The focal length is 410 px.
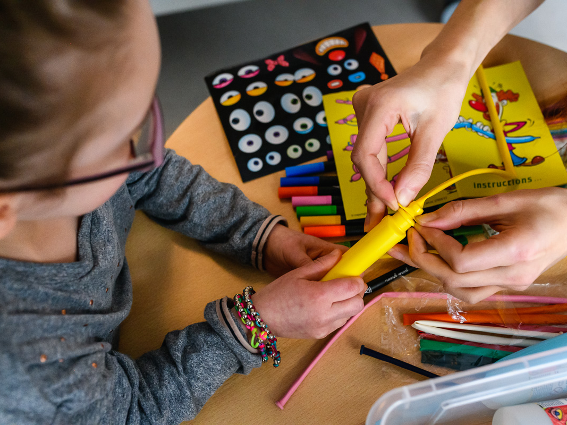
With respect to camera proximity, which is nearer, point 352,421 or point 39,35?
point 39,35

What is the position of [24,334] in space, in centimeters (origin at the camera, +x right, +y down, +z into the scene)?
(-23, 11, 36)

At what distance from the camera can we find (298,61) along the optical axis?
30.3 inches

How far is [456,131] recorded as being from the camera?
644 mm

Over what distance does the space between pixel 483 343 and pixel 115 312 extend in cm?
43

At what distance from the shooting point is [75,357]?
15.7 inches

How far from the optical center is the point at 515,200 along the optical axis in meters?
0.46

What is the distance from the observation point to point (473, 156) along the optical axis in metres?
0.62

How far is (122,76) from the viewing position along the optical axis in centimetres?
32

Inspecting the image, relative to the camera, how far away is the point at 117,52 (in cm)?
32

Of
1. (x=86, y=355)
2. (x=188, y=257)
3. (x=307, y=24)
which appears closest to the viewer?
(x=86, y=355)

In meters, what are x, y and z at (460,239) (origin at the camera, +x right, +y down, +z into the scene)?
(0.24, 0.04, 0.55)

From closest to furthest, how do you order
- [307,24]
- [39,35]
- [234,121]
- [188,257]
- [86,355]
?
[39,35] → [86,355] → [188,257] → [234,121] → [307,24]

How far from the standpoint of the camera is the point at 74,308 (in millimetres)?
424

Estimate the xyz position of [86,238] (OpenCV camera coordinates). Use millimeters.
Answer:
(-230, 31, 476)

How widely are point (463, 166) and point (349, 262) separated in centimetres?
27

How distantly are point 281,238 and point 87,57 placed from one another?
0.34 metres

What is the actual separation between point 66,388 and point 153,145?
0.78 ft

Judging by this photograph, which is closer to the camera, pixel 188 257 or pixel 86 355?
pixel 86 355

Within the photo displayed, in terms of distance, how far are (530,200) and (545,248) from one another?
2.3 inches

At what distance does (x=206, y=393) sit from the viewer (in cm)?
47

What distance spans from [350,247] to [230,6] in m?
1.52
